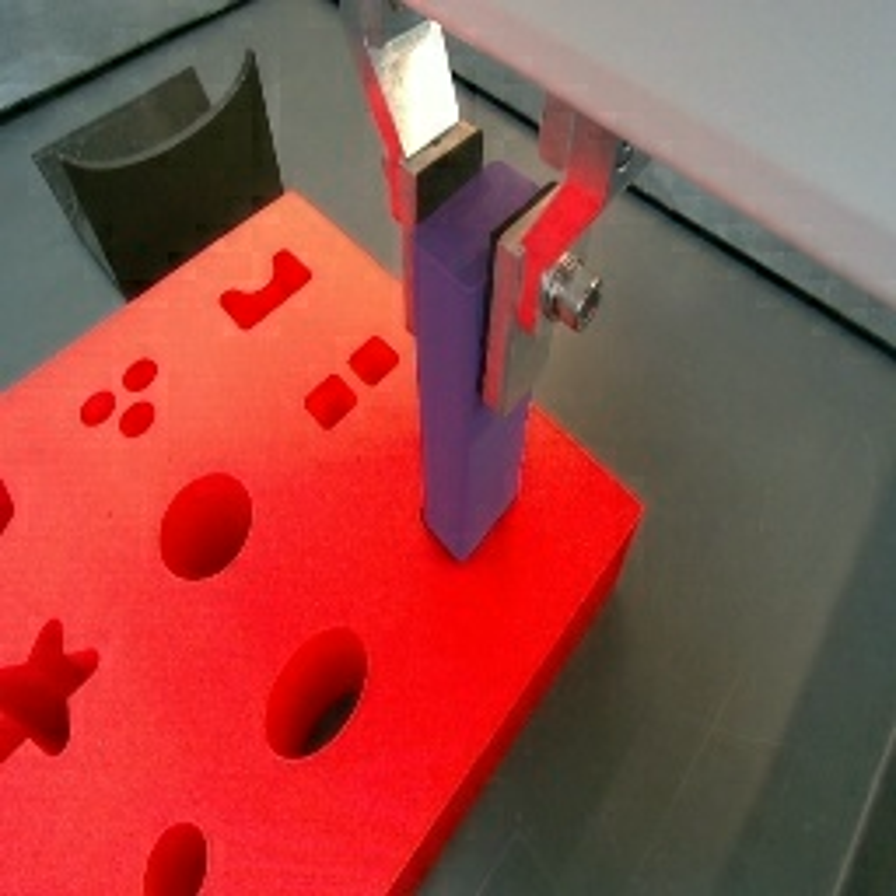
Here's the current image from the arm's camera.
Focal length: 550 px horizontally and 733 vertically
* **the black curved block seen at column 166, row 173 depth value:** 32.1 centimeters
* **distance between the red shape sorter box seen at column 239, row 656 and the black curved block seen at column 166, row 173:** 24.1 centimeters
